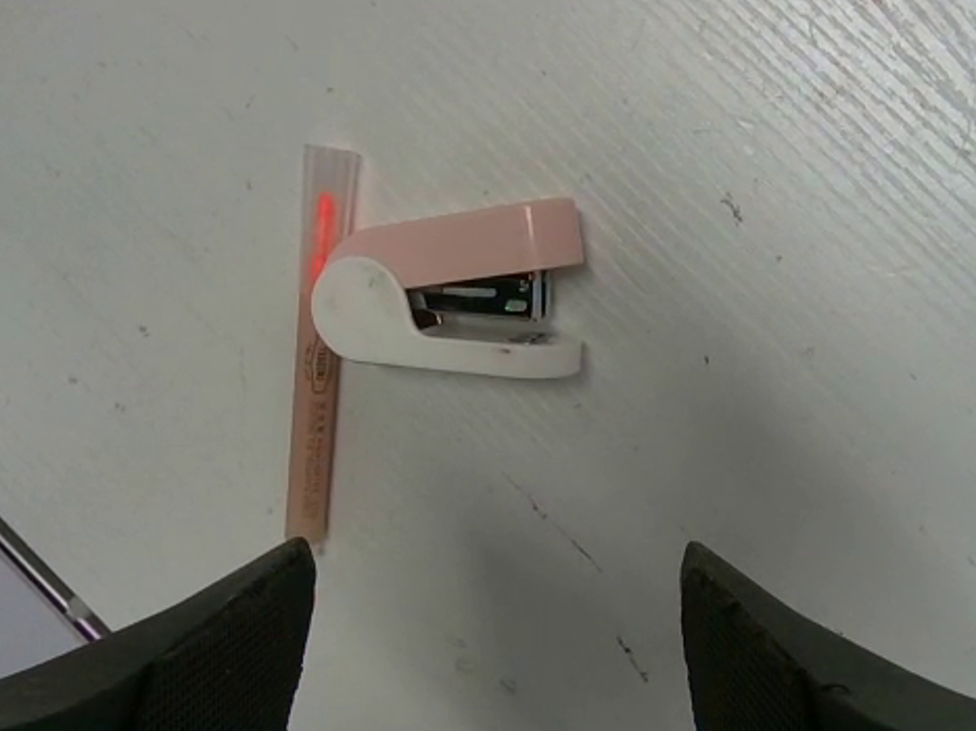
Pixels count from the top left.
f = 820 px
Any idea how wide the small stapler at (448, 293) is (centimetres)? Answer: 3.6
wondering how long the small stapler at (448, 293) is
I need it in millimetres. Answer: 58
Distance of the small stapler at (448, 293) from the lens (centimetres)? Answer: 19.8
